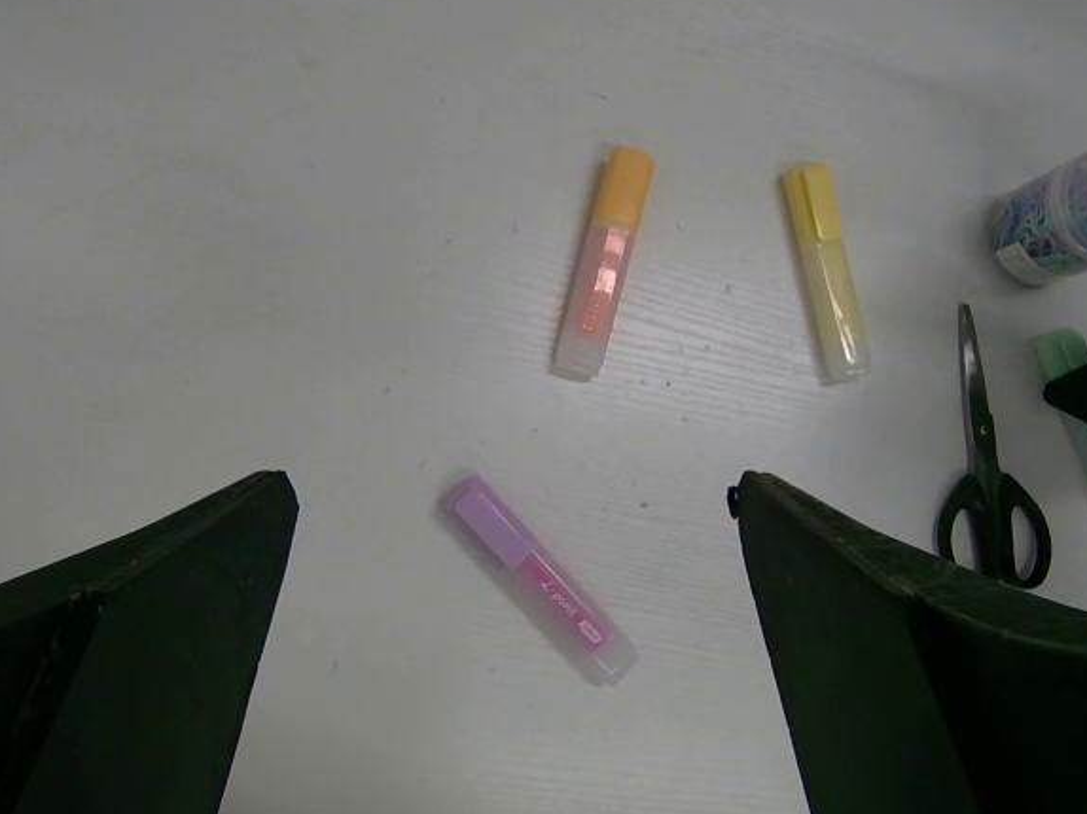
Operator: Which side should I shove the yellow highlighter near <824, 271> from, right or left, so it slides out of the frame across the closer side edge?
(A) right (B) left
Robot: B
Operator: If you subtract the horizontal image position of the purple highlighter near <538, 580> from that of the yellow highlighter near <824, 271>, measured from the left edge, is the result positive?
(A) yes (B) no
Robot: A
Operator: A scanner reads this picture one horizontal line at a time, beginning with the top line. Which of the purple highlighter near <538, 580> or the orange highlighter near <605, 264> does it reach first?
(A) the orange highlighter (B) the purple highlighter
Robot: A
